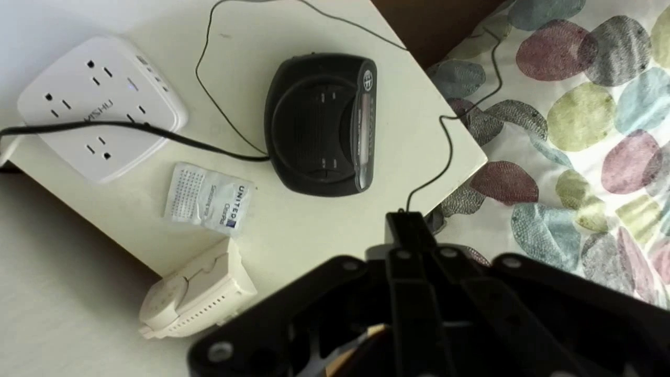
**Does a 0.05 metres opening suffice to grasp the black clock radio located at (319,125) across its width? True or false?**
False

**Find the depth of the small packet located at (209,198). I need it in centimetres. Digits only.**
39.0

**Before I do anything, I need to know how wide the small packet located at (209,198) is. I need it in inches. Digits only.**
3.1

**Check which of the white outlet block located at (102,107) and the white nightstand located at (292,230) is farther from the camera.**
white nightstand

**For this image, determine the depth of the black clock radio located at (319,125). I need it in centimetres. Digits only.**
34.8

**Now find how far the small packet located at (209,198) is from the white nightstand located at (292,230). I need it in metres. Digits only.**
0.093

